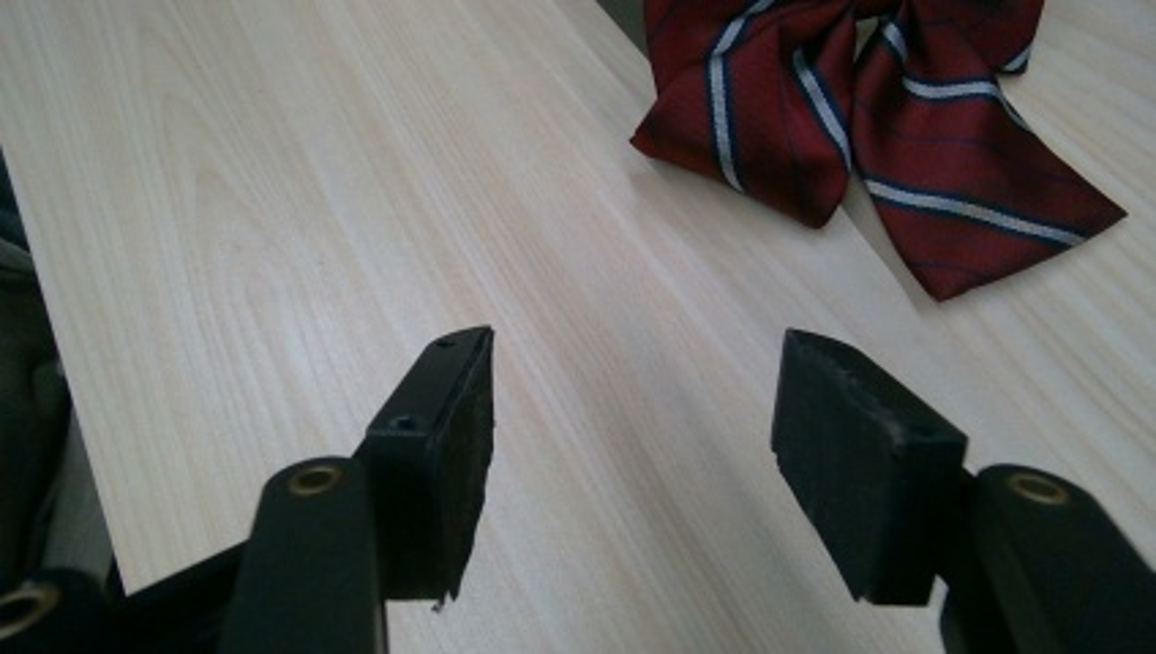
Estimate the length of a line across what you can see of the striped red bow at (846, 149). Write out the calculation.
Physical span ~ 12.2 cm
Edges: (639, 149), (1045, 149)
Span in the image = 1045 - 639 = 406 px
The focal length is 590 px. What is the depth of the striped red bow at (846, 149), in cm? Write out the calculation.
Distance from the camera = focal length * physical span / span in the image = 590 * 12.2 / 406 = 17.7 cm
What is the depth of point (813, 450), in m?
0.090
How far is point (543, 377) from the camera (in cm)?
18.2
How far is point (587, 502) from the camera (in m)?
0.169
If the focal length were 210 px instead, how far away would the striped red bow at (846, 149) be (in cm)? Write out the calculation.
Distance from the camera = focal length * physical span / span in the image = 210 * 12.2 / 406 = 6.3 cm
